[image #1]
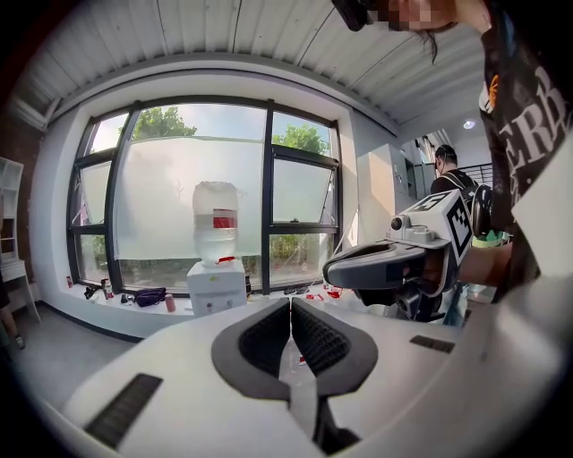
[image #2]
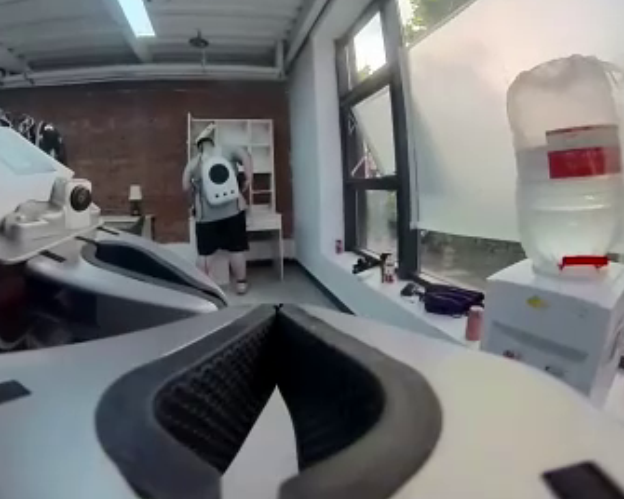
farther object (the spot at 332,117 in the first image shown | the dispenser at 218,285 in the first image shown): the spot at 332,117 in the first image shown
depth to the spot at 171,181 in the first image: 3.5 feet
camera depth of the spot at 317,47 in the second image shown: 7.9 feet
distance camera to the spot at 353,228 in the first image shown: 4.8 feet
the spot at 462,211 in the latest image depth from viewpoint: 5.1 feet
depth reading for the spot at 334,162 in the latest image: 8.9 feet
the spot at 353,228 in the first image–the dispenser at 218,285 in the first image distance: 4.7 feet
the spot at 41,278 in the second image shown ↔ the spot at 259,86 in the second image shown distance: 12.3 feet
